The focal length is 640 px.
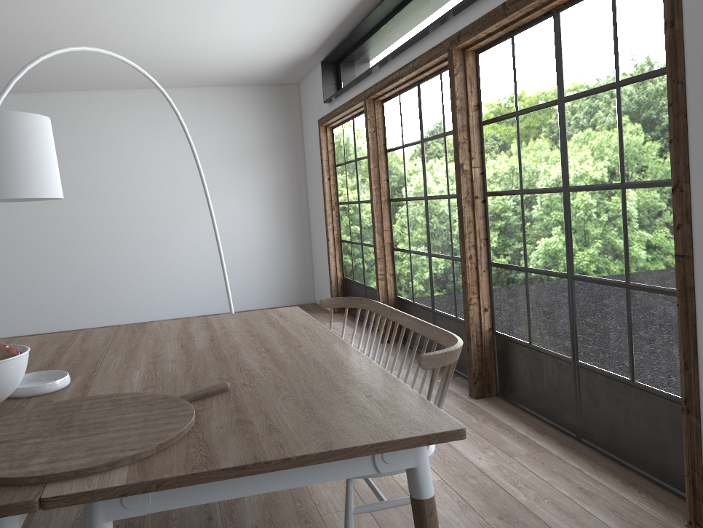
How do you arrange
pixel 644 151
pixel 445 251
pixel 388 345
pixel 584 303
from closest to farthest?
pixel 644 151 → pixel 584 303 → pixel 445 251 → pixel 388 345

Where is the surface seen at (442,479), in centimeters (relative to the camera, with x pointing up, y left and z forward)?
(-98, -42, 301)

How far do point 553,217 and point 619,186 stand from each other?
53 centimetres

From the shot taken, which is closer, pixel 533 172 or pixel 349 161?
pixel 533 172

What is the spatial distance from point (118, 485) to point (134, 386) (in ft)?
2.59

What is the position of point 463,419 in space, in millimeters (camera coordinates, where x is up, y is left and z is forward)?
(-886, -640, 3773)

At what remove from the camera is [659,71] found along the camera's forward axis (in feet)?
8.35

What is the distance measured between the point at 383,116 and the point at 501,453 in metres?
3.28

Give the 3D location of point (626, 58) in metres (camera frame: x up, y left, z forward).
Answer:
(0.86, -1.14, 2.72)

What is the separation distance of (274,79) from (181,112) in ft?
4.00

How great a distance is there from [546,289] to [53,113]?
629 cm

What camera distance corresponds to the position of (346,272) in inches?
290

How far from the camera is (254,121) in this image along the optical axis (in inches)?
316

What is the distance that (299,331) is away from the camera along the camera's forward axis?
280 centimetres

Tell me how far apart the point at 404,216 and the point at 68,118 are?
4519mm

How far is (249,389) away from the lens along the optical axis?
1963mm

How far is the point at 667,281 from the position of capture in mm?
2645

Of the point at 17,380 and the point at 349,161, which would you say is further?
the point at 349,161

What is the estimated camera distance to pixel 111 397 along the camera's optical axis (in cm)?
190

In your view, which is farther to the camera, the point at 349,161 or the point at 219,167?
the point at 219,167

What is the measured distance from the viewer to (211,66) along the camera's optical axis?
676 cm

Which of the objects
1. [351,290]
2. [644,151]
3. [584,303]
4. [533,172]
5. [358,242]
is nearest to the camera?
[644,151]

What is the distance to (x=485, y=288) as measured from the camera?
160 inches
